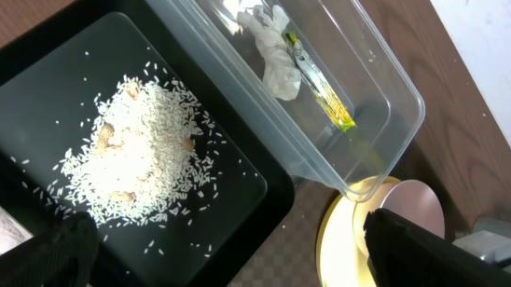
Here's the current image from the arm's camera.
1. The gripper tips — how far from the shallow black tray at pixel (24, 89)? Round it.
That's about 0.24 meters.
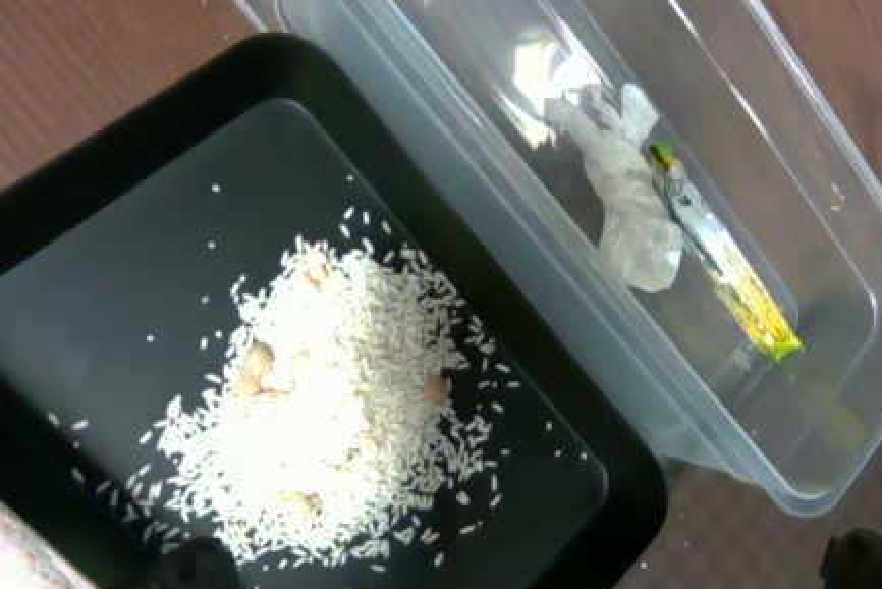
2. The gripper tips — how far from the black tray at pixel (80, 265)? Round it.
That's about 0.24 meters.
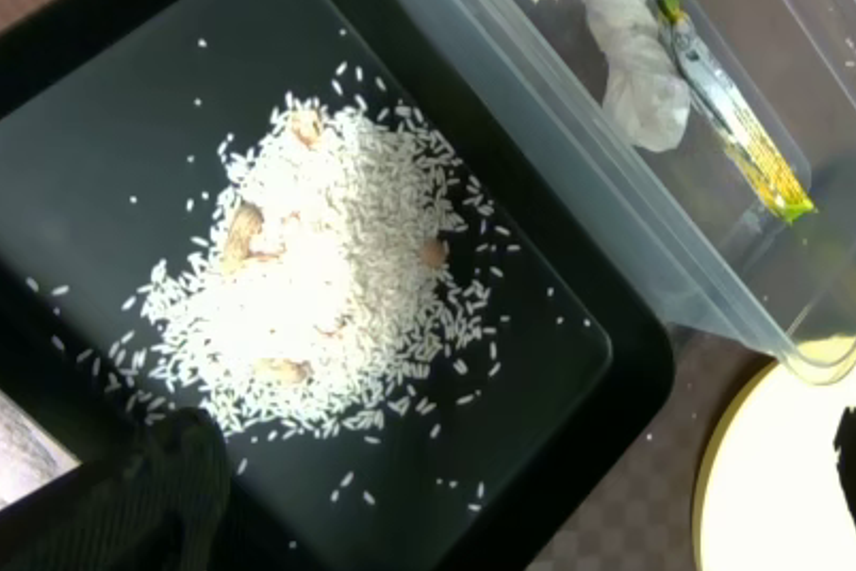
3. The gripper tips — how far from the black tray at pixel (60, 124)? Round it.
That's about 0.24 meters.
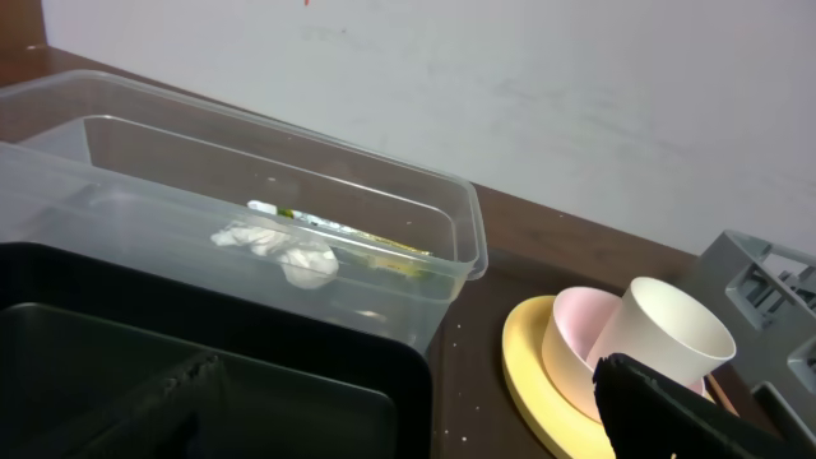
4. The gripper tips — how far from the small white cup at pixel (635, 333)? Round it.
That's about 0.25 meters.
